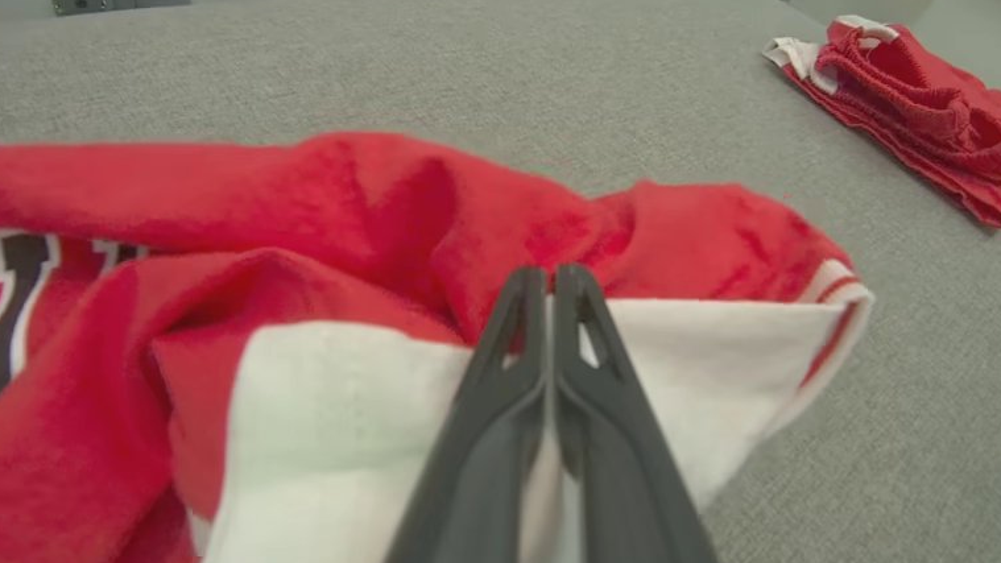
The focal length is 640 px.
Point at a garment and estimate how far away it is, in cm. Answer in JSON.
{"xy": [955, 128], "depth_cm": 33.2}
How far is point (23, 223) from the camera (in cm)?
14.7
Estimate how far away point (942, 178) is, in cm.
34.2
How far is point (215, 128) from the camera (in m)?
0.216
